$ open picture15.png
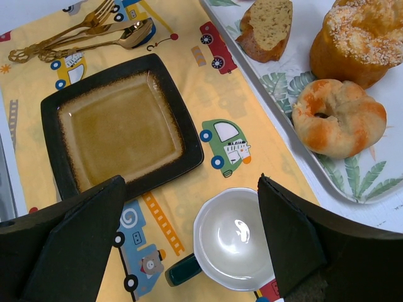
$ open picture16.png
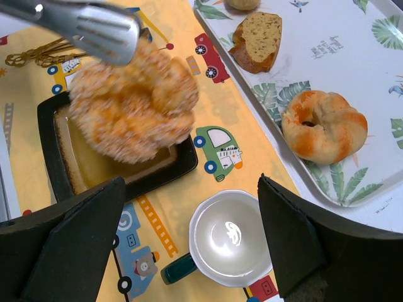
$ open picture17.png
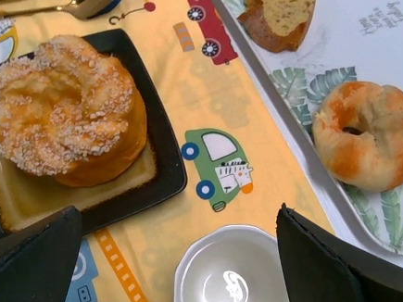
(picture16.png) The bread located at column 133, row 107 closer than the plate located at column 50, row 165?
yep
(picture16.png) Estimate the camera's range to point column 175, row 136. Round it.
24 cm
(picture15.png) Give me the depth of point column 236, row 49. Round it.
39 cm
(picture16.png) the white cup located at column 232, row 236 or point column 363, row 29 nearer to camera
the white cup located at column 232, row 236
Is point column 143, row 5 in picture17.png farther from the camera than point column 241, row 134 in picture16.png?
yep
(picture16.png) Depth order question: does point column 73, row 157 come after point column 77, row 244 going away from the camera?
yep
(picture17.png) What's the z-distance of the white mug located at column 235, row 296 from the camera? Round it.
30 cm
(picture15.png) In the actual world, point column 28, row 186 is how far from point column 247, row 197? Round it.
32 cm
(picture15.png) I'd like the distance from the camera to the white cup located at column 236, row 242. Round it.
30 cm
